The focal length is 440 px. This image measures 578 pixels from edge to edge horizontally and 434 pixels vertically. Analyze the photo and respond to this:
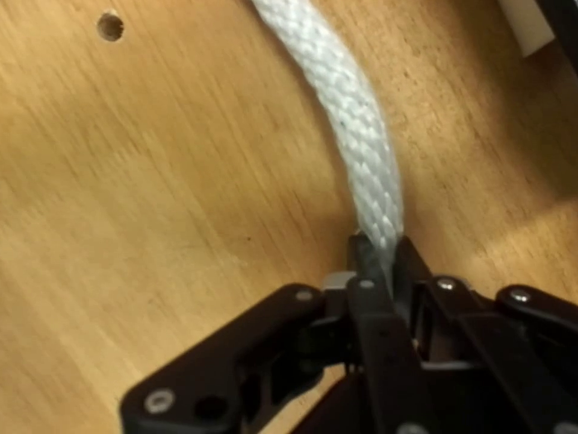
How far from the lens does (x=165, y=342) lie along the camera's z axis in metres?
0.177

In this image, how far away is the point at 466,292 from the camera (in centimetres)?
12.2

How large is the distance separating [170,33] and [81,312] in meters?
0.112

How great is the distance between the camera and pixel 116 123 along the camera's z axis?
166mm

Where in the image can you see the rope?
(358, 120)

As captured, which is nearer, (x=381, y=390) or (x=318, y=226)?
(x=381, y=390)

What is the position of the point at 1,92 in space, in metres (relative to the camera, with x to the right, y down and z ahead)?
(-0.105, -0.045, 0.165)

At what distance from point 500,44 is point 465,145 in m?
0.038

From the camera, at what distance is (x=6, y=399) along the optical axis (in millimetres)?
182

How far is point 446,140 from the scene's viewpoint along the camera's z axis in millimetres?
165

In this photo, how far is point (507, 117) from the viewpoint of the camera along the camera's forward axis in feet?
0.536

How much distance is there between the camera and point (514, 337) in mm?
94

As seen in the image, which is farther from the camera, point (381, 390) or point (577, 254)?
point (577, 254)

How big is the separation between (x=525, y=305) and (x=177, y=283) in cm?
12.1

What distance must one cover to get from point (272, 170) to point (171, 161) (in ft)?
0.125

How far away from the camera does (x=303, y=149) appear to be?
0.166 meters

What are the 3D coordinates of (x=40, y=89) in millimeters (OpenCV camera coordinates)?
(-90, -46, 165)

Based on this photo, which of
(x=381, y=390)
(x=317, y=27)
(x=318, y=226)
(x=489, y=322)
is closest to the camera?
(x=381, y=390)
